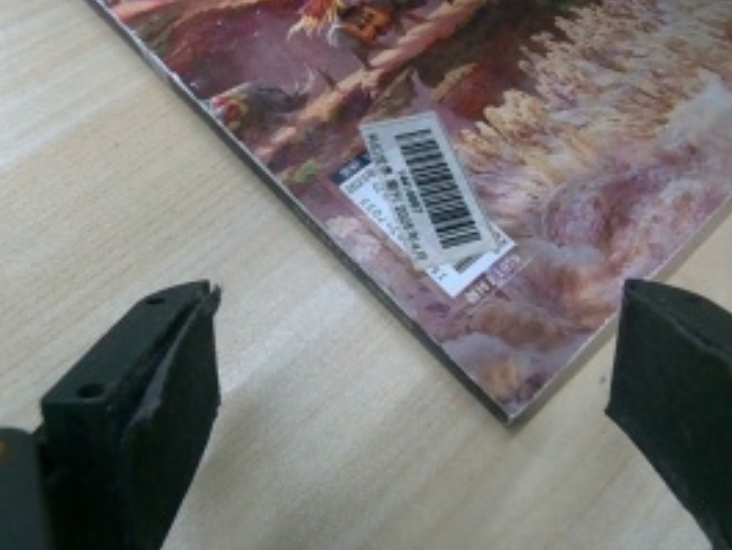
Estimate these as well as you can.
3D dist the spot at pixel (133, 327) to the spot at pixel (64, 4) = 13 centimeters
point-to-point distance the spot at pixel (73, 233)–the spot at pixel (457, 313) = 9 centimeters
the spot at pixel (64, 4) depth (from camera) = 16 centimeters
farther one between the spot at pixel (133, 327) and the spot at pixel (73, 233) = The spot at pixel (73, 233)
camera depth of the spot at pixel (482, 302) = 12 centimeters
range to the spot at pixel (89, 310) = 12 centimeters
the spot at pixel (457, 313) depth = 12 centimeters
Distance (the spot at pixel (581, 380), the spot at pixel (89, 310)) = 10 centimeters
